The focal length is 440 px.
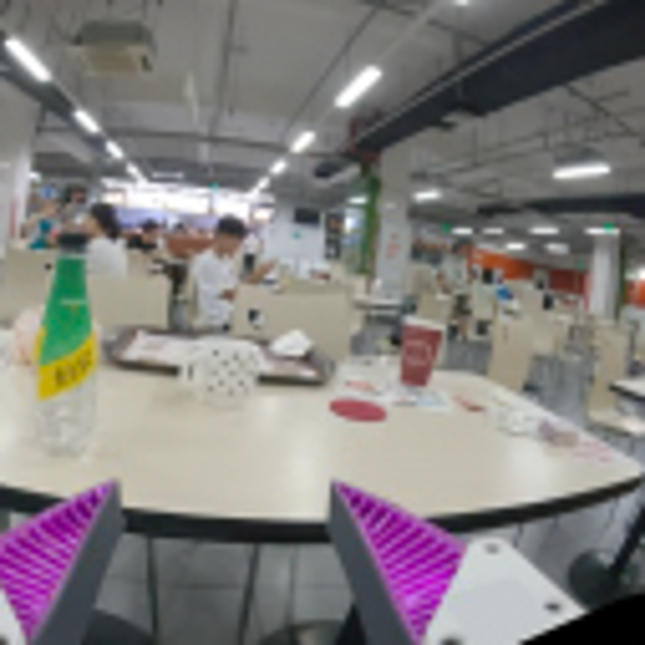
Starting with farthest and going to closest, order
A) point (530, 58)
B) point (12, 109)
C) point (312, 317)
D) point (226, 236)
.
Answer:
point (12, 109) → point (530, 58) → point (226, 236) → point (312, 317)

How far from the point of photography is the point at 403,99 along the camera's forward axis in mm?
5812

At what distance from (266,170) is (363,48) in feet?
12.467

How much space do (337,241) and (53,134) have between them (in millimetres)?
5590

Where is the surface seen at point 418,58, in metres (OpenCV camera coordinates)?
(1.309, -3.096, 4.533)

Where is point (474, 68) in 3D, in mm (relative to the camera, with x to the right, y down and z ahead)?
(1696, -2533, 3792)

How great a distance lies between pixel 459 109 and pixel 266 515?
209.58 inches

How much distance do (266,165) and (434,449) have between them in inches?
312.97

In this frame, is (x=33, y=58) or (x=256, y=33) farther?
(x=256, y=33)

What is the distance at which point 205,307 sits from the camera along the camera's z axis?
2750 millimetres

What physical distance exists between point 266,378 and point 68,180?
799.9cm

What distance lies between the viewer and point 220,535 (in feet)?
1.068

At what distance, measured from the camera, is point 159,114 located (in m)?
6.605

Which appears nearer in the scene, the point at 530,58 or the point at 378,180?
the point at 530,58

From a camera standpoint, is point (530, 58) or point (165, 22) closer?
point (530, 58)

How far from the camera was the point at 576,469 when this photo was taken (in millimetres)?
512

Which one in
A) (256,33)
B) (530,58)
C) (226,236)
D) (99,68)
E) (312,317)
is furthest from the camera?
(256,33)

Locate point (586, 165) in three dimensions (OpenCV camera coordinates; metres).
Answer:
(3.711, -2.049, 4.888)

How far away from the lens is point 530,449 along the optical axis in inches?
22.81

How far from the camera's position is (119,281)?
3.503ft

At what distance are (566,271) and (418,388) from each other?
826.0 centimetres

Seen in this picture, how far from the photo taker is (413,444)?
55.1 cm

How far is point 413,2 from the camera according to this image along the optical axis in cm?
334.7
